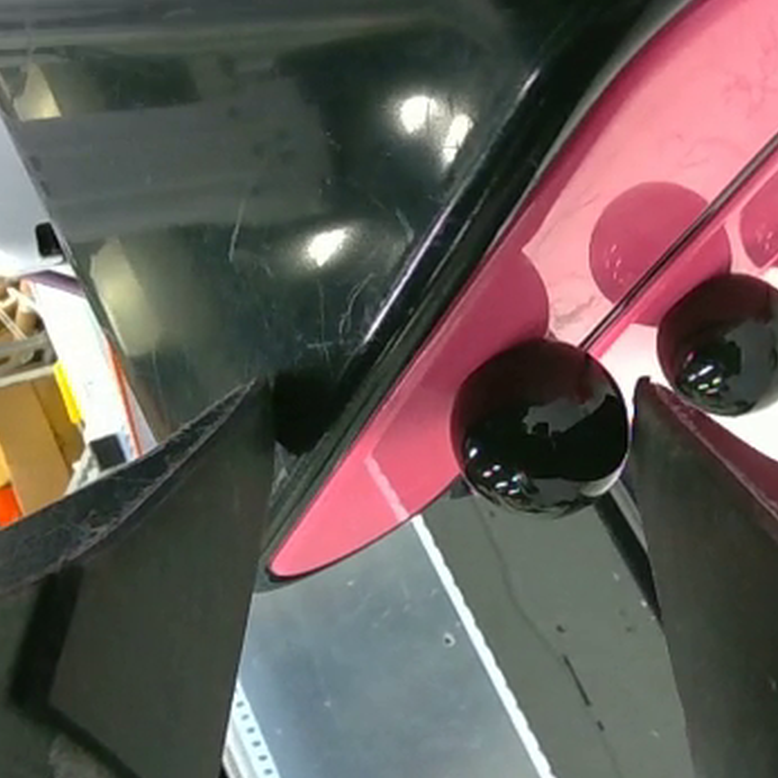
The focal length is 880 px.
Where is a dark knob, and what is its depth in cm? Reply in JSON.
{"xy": [540, 414], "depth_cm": 14.0}
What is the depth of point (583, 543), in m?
0.37
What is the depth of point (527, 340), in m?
0.15
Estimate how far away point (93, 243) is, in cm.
20.1
